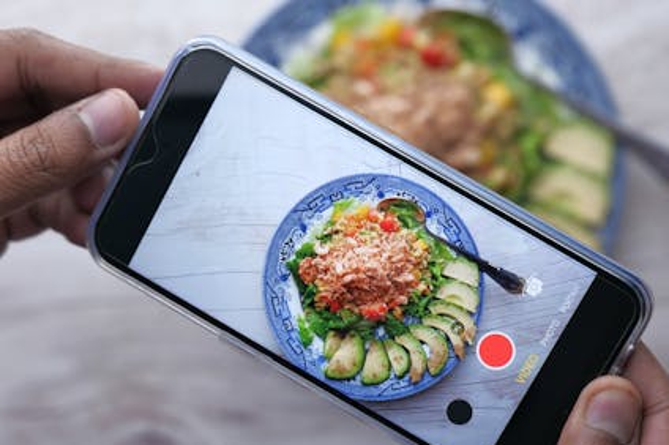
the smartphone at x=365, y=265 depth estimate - 354 millimeters
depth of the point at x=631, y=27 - 452 millimeters
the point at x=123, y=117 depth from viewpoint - 355 millimeters
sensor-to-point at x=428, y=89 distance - 446 millimeters
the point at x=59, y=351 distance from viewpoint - 457 millimeters
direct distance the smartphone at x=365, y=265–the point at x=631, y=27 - 159 millimeters
